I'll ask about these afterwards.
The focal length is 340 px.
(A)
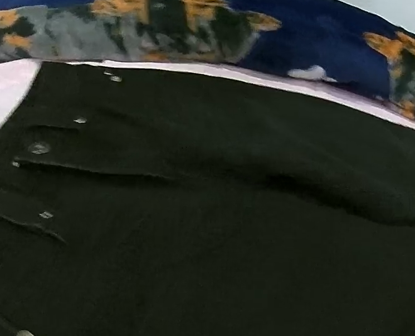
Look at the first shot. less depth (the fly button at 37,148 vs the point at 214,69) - The fly button at 37,148
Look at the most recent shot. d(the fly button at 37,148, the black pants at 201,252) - 16.6 centimeters
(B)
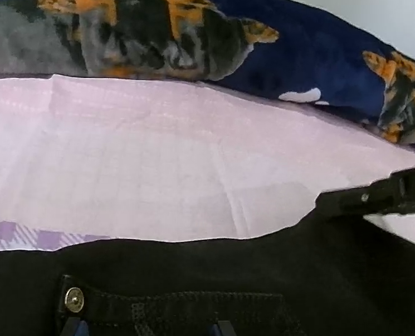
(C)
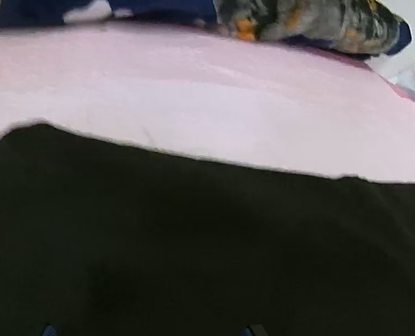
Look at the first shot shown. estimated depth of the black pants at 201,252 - 23.2 centimeters
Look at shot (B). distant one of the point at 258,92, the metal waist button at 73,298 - The point at 258,92
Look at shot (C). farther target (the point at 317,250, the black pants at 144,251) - The point at 317,250
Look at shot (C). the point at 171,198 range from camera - 18.4 centimeters
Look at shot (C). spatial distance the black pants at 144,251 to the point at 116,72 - 19.1 centimeters
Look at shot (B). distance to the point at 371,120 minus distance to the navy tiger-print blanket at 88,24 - 17.4 centimeters
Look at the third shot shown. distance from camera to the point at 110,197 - 17.3 centimeters
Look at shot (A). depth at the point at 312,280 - 23.9 centimeters
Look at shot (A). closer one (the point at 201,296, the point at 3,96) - The point at 201,296
